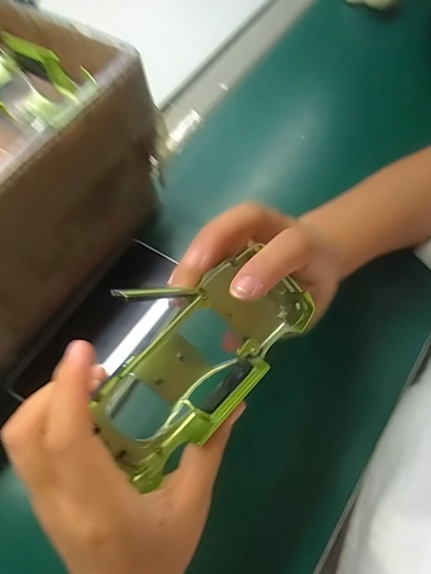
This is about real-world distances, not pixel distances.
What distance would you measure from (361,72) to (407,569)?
2.466 ft

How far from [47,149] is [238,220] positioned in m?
0.12

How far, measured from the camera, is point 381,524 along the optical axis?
232 mm

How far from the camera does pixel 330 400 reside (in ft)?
1.43

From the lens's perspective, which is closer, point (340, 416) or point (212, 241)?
point (212, 241)

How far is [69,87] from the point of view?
273 mm

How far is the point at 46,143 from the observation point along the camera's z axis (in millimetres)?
218

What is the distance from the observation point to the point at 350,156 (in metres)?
0.94

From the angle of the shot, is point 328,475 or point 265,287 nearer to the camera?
point 265,287

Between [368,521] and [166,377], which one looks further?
[368,521]

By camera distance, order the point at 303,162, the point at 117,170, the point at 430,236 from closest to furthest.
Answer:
the point at 117,170 → the point at 430,236 → the point at 303,162

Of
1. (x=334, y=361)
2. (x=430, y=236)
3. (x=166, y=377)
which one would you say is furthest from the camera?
(x=334, y=361)

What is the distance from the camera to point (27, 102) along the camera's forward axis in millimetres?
291

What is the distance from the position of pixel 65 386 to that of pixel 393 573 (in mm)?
209

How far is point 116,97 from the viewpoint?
245 millimetres

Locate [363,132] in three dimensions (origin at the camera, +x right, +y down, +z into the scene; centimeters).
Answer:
(32.1, -33.5, 87.0)

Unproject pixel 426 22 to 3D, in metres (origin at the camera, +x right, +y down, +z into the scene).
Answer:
(0.321, -0.404, 0.626)

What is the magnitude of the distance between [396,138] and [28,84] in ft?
2.72

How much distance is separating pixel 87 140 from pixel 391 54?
623 mm

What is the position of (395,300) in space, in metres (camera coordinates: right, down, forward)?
(0.174, 0.014, 0.379)

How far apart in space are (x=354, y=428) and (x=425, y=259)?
8.13 inches

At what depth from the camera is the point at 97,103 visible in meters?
0.23

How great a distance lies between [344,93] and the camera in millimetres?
768
